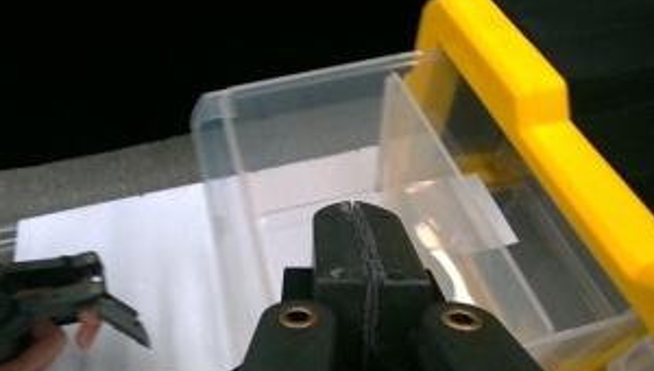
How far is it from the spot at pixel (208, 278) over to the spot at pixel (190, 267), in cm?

2 cm

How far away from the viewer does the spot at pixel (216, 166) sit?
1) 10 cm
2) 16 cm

2

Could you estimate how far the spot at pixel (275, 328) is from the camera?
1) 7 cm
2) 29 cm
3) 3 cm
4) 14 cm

1

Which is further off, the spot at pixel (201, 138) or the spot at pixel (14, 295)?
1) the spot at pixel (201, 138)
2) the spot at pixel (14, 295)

2

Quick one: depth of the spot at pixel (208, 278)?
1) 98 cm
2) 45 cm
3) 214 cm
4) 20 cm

2

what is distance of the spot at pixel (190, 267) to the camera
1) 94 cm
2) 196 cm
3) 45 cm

3

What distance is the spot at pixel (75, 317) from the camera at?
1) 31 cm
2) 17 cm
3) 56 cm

1

